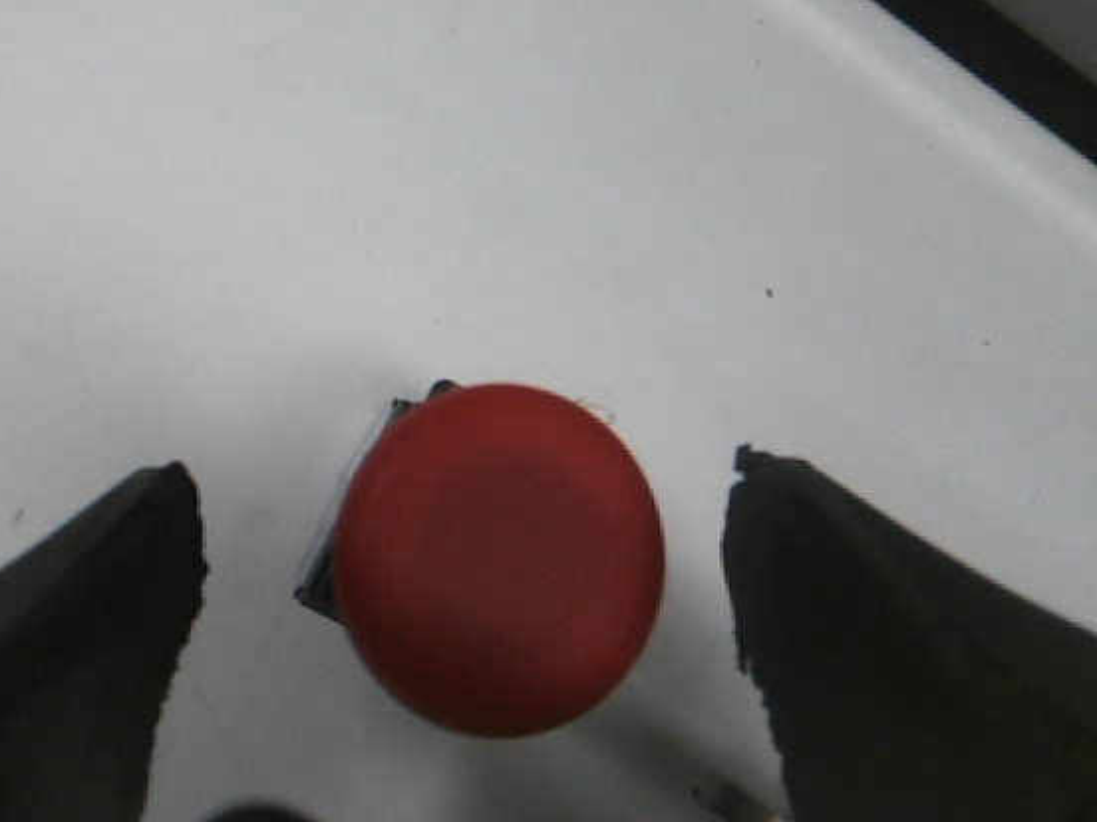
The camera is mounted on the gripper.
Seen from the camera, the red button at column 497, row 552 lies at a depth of 11.0 cm.
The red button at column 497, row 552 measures 3.8 cm across.
